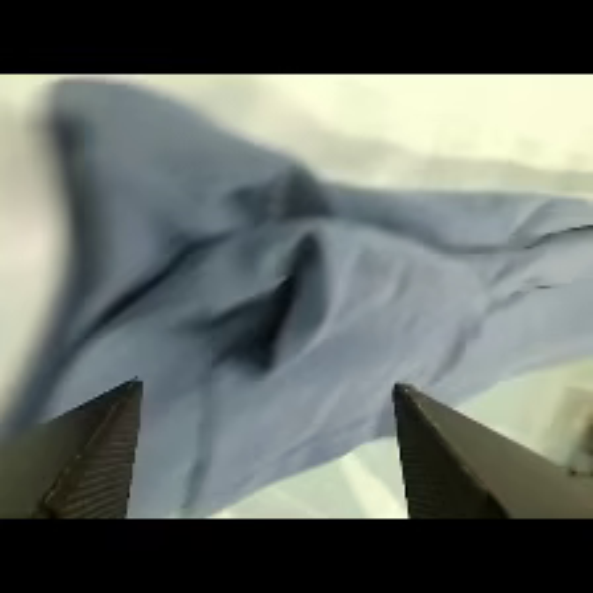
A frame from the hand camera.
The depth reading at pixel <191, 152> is 21.9cm.
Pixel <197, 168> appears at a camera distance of 22.3cm.
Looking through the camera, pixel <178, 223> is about 22.9cm away.
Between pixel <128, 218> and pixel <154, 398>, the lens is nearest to pixel <128, 218>.
